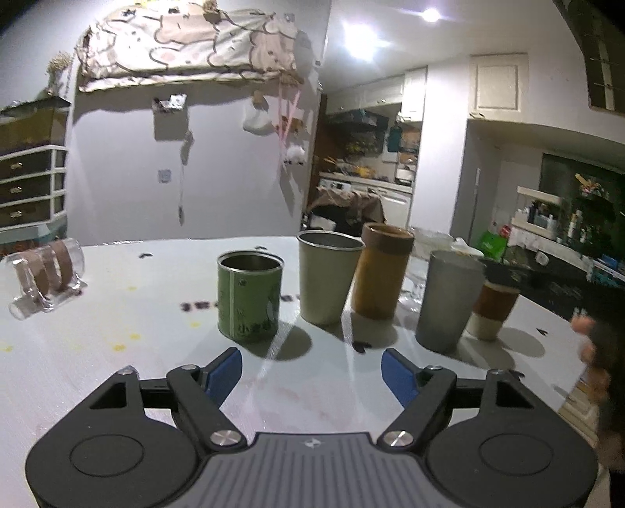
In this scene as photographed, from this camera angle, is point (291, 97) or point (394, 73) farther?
point (394, 73)

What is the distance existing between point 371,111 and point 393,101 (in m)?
0.548

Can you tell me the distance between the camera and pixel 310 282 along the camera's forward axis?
14.05 inches

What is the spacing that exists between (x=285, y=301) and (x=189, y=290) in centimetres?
15.0

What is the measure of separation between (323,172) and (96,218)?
289.8cm

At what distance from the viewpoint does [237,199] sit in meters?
1.273

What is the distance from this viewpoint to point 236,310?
30.6 centimetres

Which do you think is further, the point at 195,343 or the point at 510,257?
the point at 510,257

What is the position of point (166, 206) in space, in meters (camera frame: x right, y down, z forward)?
(-0.641, -0.351, 1.144)

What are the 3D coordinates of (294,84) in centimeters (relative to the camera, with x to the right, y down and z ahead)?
(-7.8, -92.6, 111.4)

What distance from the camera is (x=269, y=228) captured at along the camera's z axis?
1391mm

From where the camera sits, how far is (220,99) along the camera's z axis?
3.432 ft

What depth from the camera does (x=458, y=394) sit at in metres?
0.085

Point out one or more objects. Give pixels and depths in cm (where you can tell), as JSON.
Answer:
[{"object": "green tin", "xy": [250, 297], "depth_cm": 30.1}, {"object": "clear holder", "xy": [45, 274]}, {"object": "brown cylinder", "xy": [381, 270], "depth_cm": 38.5}, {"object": "beige metal cup", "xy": [326, 278], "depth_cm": 34.8}]

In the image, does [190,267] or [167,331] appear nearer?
[167,331]

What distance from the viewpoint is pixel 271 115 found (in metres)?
1.165

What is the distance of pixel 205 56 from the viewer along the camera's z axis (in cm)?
89.6

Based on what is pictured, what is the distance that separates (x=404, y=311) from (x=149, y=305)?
382 mm
